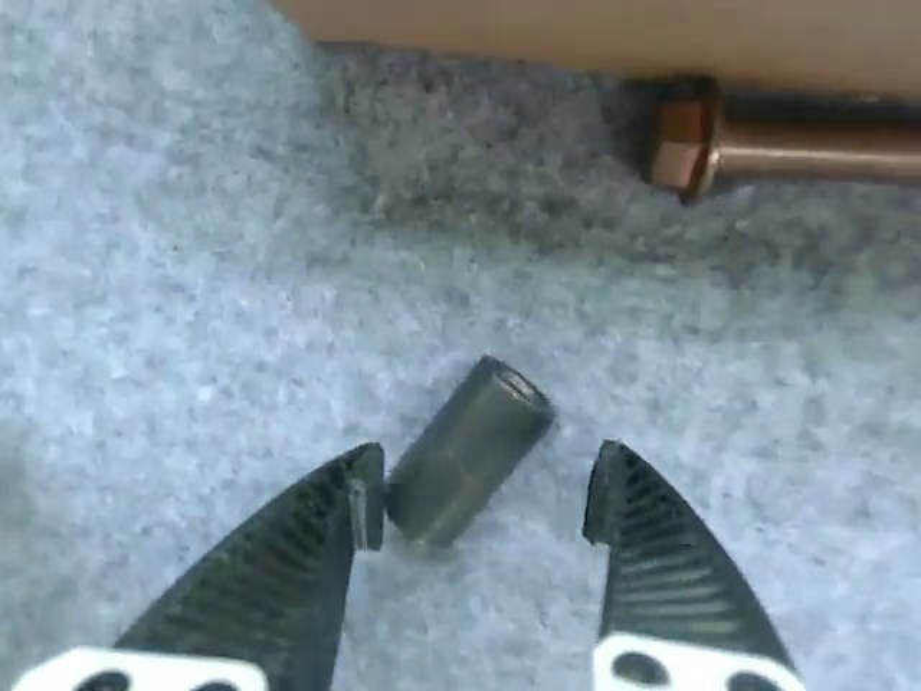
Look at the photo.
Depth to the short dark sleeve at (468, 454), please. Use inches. approximately 5.0 inches
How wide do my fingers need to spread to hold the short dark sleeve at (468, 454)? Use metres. approximately 0.019 metres
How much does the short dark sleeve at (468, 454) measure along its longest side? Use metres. approximately 0.040 metres
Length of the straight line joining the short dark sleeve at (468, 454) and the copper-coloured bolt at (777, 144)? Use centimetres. approximately 8.0 centimetres
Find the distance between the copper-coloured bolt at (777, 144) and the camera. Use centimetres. approximately 11.8 centimetres
